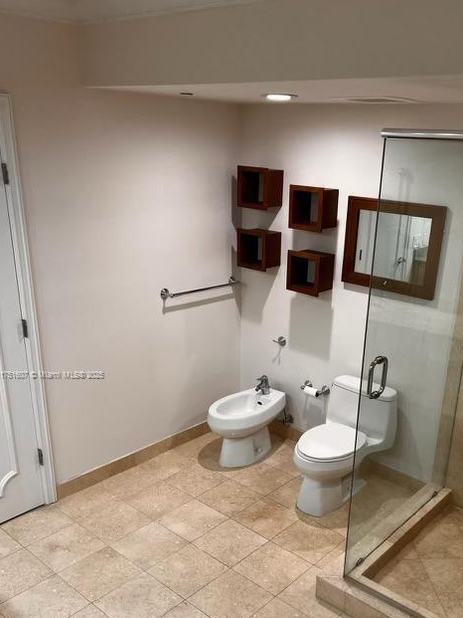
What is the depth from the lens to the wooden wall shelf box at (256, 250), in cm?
398.4
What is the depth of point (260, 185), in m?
3.838
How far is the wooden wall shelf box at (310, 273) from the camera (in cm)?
372.7
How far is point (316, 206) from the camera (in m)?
3.623
